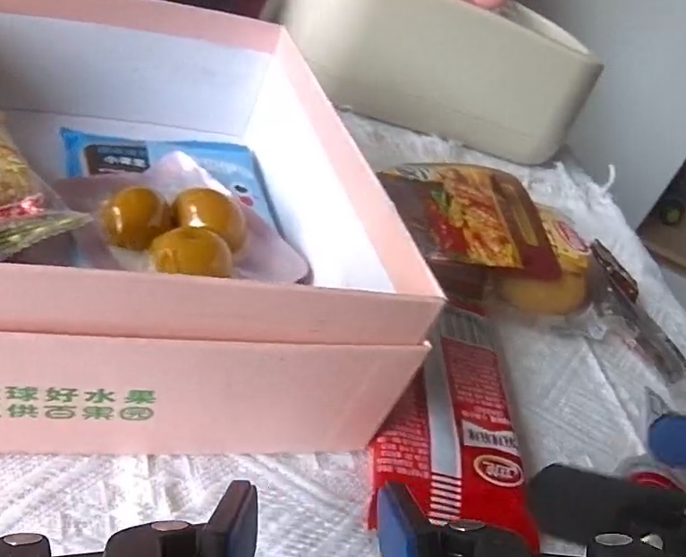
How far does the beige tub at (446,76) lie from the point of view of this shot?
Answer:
I'd say 42.6 cm.
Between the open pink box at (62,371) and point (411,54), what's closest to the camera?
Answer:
The open pink box at (62,371) is nearer.
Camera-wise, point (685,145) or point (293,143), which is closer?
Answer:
Point (293,143) sits closer.
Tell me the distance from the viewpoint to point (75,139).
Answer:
Estimated at 27.2 cm.
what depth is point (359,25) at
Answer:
The camera is 39.3 cm from point (359,25).
